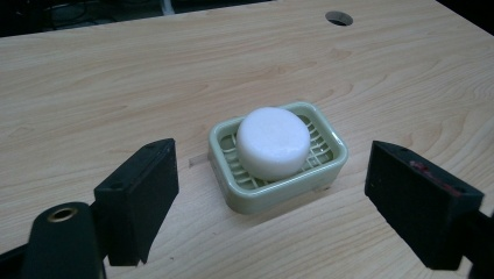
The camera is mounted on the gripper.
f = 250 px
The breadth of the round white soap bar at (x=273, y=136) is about 6.1 centimeters.
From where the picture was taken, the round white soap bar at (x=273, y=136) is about 21.5 centimeters away.
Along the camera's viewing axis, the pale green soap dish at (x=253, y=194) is 20.5 centimeters out.
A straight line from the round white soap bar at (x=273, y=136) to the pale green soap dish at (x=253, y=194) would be 5.1 centimeters long.
